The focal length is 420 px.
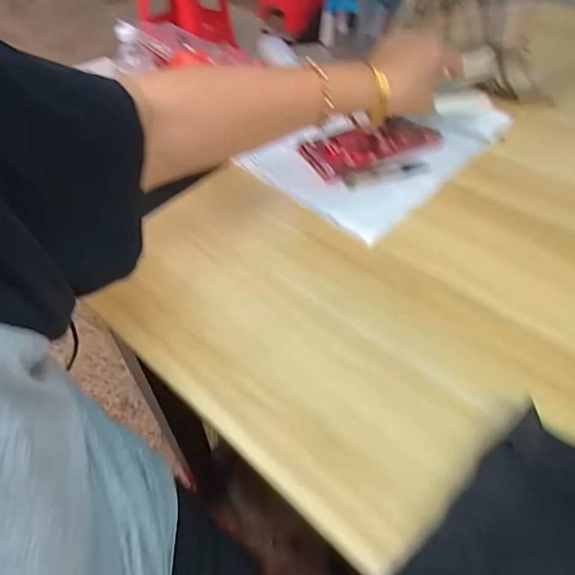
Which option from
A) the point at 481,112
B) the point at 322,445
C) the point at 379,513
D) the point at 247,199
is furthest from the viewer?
the point at 481,112

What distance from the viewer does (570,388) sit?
1.096ft

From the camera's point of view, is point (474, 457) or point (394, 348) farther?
point (394, 348)

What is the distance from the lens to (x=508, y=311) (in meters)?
0.378

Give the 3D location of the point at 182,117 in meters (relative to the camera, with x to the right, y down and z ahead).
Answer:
(-0.080, -0.129, 0.308)

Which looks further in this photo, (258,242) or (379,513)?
(258,242)

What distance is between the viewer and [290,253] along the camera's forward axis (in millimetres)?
421

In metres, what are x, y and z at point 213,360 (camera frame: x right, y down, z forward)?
(-0.061, 0.059, 0.346)

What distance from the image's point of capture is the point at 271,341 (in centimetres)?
36.0

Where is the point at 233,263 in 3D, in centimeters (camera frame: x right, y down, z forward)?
(-5.4, -2.4, 41.1)

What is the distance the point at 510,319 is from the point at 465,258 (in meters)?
0.072

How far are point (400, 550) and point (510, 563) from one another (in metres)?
0.059

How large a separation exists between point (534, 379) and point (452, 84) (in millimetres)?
400

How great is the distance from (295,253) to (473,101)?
1.126 feet

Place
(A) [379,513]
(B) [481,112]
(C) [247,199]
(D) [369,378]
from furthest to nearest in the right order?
(B) [481,112] → (C) [247,199] → (D) [369,378] → (A) [379,513]

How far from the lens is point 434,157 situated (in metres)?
0.503

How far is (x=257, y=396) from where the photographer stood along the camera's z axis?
331 millimetres

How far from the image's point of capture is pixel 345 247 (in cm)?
42.5

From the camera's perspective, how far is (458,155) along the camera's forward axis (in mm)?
506

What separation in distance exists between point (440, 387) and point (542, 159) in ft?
1.143

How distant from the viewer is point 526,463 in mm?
292

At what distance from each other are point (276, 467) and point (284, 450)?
13 mm

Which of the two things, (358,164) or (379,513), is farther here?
(358,164)
